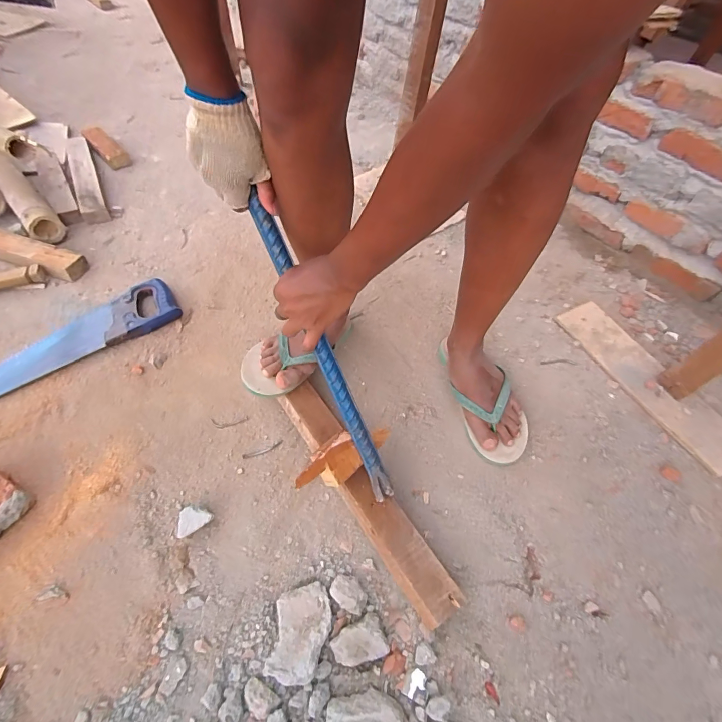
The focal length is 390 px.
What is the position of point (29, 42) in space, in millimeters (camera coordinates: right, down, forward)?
(-1428, -1371, 1675)

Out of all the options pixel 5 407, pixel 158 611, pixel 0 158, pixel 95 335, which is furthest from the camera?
pixel 0 158

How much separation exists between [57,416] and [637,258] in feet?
4.25

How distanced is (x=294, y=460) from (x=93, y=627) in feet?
1.09

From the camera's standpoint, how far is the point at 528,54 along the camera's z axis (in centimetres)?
23.6

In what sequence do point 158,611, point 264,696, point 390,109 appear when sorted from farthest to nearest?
point 390,109, point 158,611, point 264,696

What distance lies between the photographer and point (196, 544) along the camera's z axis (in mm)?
570

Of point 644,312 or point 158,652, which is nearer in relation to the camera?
point 158,652

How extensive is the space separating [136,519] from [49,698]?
0.21 meters

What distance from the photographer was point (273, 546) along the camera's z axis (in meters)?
0.58

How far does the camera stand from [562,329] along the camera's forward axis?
851 mm

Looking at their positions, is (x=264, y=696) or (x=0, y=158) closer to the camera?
(x=264, y=696)

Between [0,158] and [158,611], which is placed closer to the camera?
[158,611]

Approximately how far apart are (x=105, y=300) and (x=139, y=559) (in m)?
0.56

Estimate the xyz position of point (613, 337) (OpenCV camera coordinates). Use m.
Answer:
(0.549, -0.051, 0.843)

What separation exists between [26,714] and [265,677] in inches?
10.73

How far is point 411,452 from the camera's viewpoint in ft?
2.23

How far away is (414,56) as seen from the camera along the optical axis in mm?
818

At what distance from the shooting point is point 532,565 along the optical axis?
0.57 m

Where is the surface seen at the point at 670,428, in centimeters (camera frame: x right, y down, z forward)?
(56.6, 12.4, 71.0)

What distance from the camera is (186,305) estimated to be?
0.85 meters

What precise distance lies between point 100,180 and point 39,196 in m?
0.17

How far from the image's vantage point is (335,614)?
1.693 ft
